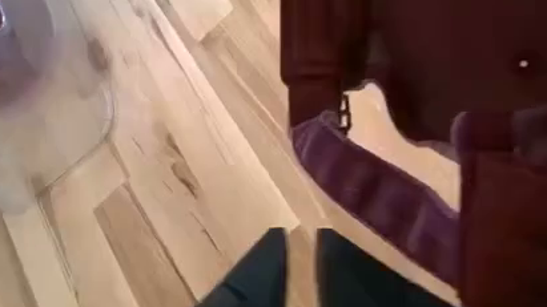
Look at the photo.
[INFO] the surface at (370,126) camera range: 245 millimeters.
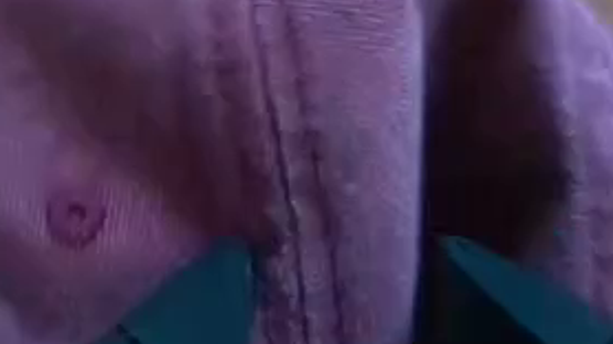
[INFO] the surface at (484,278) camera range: 89 millimeters.
